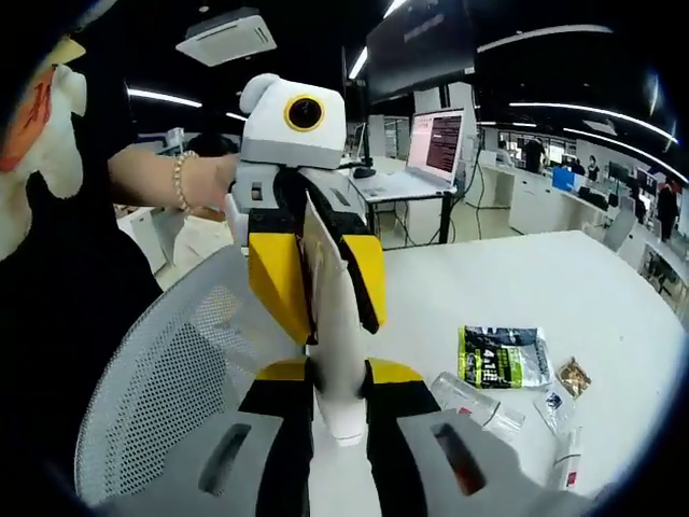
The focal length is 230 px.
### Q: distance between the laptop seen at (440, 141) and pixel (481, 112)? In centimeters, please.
531.3cm

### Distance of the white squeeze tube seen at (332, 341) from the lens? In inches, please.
3.2in

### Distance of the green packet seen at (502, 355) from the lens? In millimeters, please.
239mm

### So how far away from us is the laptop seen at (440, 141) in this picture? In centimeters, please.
57.5cm

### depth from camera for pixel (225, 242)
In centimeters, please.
56.9cm

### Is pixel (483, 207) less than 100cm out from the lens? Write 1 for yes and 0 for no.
0

